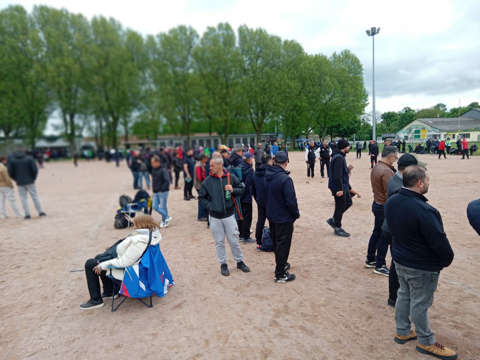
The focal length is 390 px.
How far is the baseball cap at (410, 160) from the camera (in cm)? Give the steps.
Edges: (397, 163), (426, 162)
Real size ≈ 30.8 cm
Apparent size = sqrt((426 - 397)^2 + (163 - 162)^2) = 29 px
Distance from the camera = focal length * real size / apparent size = 390 * 30.8 / 29 = 414.2 cm
